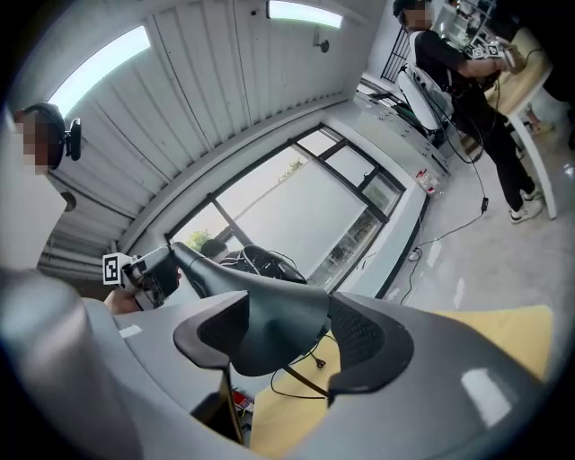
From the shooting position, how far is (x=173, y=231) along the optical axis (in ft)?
5.62

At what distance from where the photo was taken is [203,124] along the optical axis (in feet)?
4.21

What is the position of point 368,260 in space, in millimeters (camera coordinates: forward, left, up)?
(1508, -975, -422)

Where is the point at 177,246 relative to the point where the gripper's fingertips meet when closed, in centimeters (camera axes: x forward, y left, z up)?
(11.8, 21.6, 1.2)

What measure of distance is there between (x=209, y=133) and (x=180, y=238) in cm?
156.2

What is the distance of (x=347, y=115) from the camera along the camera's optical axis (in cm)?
225.6

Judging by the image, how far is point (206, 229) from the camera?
1784mm

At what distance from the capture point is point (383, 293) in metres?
1.29

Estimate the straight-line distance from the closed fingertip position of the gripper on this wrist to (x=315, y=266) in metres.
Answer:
1.70

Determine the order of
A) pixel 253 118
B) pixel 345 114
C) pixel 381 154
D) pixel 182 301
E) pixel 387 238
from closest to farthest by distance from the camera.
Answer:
pixel 182 301
pixel 387 238
pixel 253 118
pixel 381 154
pixel 345 114

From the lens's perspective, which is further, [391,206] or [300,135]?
[300,135]

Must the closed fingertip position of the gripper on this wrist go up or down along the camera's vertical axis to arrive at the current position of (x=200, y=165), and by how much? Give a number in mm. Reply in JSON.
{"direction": "up", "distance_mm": 876}

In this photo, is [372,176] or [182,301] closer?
[182,301]

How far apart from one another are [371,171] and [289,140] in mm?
1614

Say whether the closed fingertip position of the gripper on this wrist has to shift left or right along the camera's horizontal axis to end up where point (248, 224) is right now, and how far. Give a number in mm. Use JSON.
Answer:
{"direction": "left", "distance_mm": 558}

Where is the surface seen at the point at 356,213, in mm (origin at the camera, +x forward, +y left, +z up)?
(1951, -1020, 191)

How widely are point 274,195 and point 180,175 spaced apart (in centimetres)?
139.2

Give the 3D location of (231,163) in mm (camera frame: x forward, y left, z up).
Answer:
(1789, 845, 901)

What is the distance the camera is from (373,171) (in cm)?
218.5

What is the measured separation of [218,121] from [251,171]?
2.890ft

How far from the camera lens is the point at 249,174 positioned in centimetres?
208.8

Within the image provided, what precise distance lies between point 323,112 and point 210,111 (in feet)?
7.05

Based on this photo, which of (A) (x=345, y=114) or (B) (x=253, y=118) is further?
(A) (x=345, y=114)

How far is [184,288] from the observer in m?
1.30

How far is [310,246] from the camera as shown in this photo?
5.823ft

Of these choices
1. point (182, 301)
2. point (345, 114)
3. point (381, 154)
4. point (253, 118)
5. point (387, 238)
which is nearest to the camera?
point (182, 301)

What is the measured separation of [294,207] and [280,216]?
23.6 centimetres
